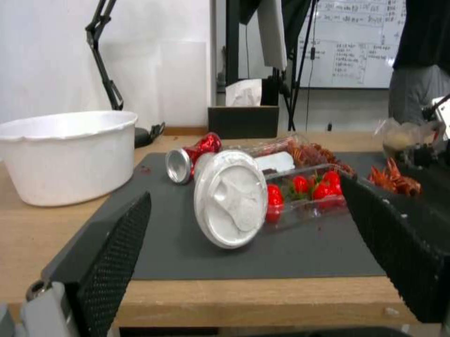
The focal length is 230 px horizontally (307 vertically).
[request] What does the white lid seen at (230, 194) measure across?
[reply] 8.7 cm
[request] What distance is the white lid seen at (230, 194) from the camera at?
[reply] 26.3 cm
